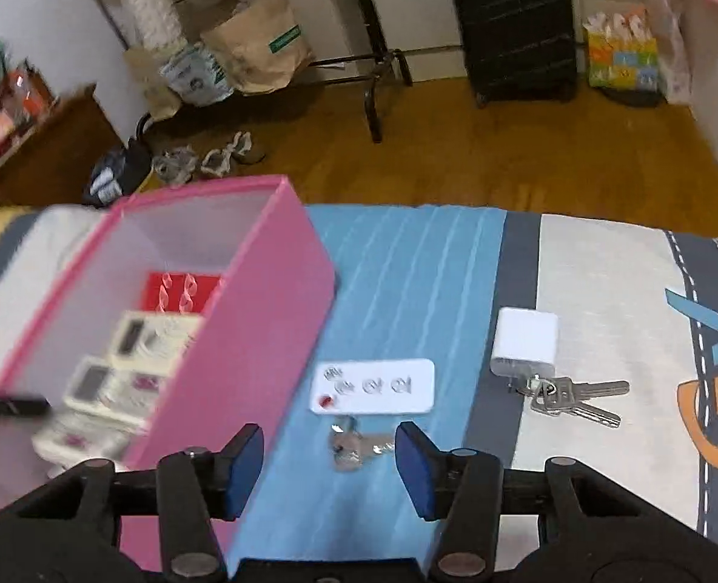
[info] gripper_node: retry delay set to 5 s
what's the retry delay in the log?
the retry delay is 5 s.
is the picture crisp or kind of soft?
a bit soft and blurry
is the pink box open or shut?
open at the top
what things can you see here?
pink box, keys, white block, flat white case, striped fabric, shoes, bags, black suitcase
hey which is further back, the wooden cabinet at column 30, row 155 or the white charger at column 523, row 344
wooden cabinet
